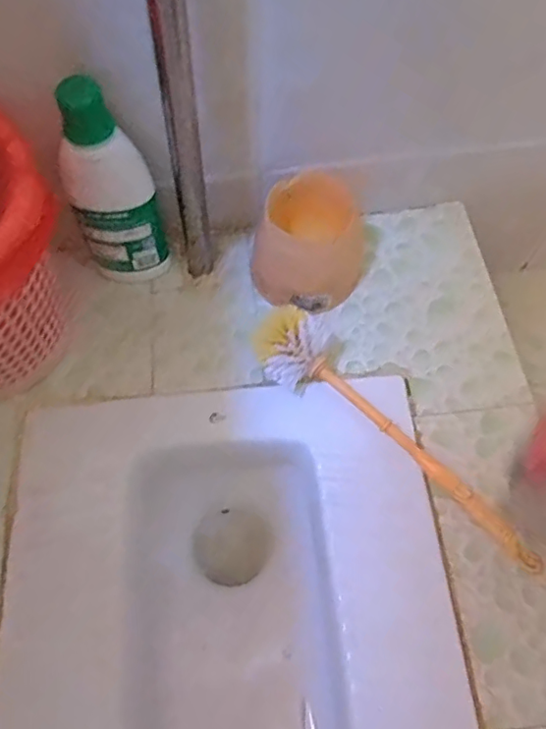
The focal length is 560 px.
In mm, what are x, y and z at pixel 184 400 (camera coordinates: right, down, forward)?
(-100, 40, 632)

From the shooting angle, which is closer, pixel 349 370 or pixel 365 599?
pixel 365 599

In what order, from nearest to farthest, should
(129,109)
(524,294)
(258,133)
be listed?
(129,109)
(258,133)
(524,294)

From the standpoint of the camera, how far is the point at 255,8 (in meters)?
0.484

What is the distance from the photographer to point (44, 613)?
570 millimetres

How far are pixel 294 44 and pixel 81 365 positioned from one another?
40.7 centimetres

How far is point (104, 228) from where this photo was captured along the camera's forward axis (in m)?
0.597

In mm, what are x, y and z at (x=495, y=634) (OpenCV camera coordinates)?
(207, 251, 522)

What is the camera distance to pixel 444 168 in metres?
0.693

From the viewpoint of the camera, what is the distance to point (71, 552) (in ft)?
2.021

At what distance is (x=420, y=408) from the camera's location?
0.619 metres

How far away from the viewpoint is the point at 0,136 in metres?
0.479

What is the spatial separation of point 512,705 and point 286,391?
1.185ft

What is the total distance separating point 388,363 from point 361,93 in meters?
0.285

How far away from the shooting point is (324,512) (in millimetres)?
589

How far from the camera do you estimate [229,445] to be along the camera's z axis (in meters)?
0.624

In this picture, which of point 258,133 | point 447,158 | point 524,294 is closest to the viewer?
point 258,133

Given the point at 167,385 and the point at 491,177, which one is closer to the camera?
the point at 167,385

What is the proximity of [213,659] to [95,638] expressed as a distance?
14.0 cm

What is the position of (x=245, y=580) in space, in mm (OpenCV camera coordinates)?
(-35, 277, 721)

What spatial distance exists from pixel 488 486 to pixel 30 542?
47.5 cm

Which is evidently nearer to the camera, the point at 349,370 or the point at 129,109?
the point at 129,109

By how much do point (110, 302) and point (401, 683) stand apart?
511 millimetres
